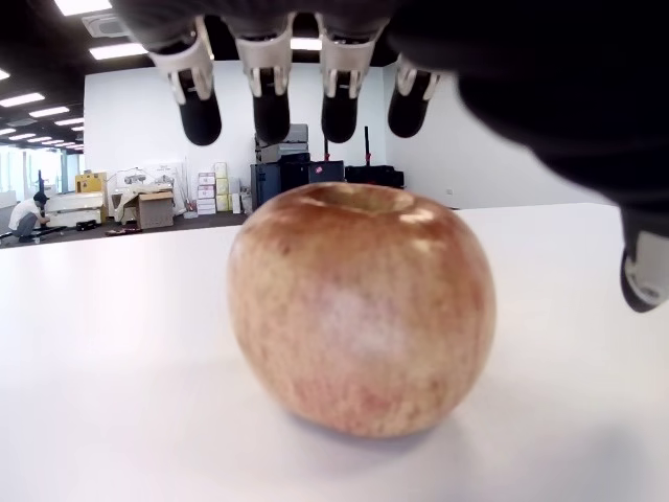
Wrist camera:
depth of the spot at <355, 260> About 9.6 cm.
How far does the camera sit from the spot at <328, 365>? Roughly 9.5 cm.
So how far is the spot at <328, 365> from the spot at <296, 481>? Around 3.4 cm.
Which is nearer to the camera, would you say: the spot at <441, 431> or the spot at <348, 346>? Closer: the spot at <348, 346>
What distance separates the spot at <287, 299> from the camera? Maybe 9.8 cm.
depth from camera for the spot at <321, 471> That's 10.3 cm.
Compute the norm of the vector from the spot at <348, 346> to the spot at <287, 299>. Looks like 1.7 cm.
